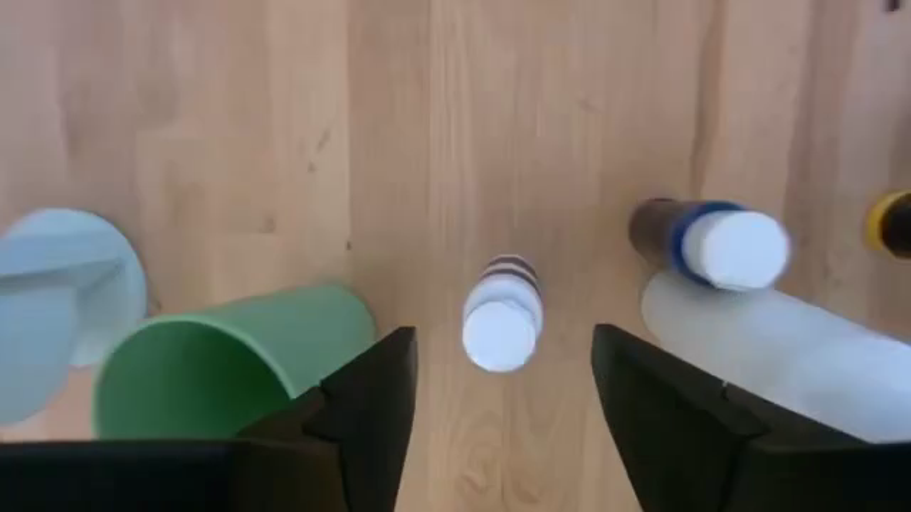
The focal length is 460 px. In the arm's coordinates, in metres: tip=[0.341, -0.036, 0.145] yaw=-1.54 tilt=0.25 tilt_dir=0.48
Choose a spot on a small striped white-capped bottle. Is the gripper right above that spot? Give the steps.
Small striped white-capped bottle: pixel (504, 307)
Going straight down, the gripper lands at: (505, 291)
Offset right in the image ≈ 0.000 m
Offset up in the image ≈ -0.004 m
Image right, in the arm's axes = (cos(yaw), sin(yaw)) = (cos(-1.54), sin(-1.54)) = (0.031, -1.000)
Image up, in the arm's axes = (-sin(yaw), cos(yaw)) = (1.000, 0.031)
Move = offset right · image right + offset up · image up = 0.000 · (0.031, -1.000) + (-0.004) · (1.000, 0.031) = (-0.004, 0.000) m
Target = tip + move = (0.341, -0.036) + (-0.004, 0.000) = (0.337, -0.036) m
Distance to move = √((-0.004)² + 0.000²) = 0.004 m
Lined up (within 0.02 m)? 0.004 < 0.02, so yes
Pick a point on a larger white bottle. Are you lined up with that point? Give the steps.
Larger white bottle: pixel (823, 367)
Going straight down, the gripper lands at: (505, 291)
Offset right in the image ≈ 0.089 m
Offset up in the image ≈ -0.013 m
Image right, in the arm's axes = (cos(yaw), sin(yaw)) = (cos(-1.54), sin(-1.54)) = (0.031, -1.000)
Image up, in the arm's axes = (-sin(yaw), cos(yaw)) = (1.000, 0.031)
Move = offset right · image right + offset up · image up = 0.089 · (0.031, -1.000) + (-0.013) · (1.000, 0.031) = (-0.010, -0.089) m
Target = tip + move = (0.341, -0.036) + (-0.010, -0.089) = (0.331, -0.125) m
Distance to move = √((-0.010)² + (-0.089)²) = 0.090 m
Lined up (within 0.02 m)? 0.090 ≥ 0.02, so no
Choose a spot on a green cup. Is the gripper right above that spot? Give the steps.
Green cup: pixel (209, 367)
Going straight down, the gripper lands at: (505, 291)
Offset right in the image ≈ -0.132 m
Offset up in the image ≈ -0.041 m
Image right, in the arm's axes = (cos(yaw), sin(yaw)) = (cos(-1.54), sin(-1.54)) = (0.031, -1.000)
Image up, in the arm's axes = (-sin(yaw), cos(yaw)) = (1.000, 0.031)
Move = offset right · image right + offset up · image up = -0.132 · (0.031, -1.000) + (-0.041) · (1.000, 0.031) = (-0.045, 0.131) m
Target = tip + move = (0.341, -0.036) + (-0.045, 0.131) = (0.296, 0.095) m
Distance to move = √((-0.045)² + 0.131²) = 0.139 m
Lined up (within 0.02 m)? 0.139 ≥ 0.02, so no
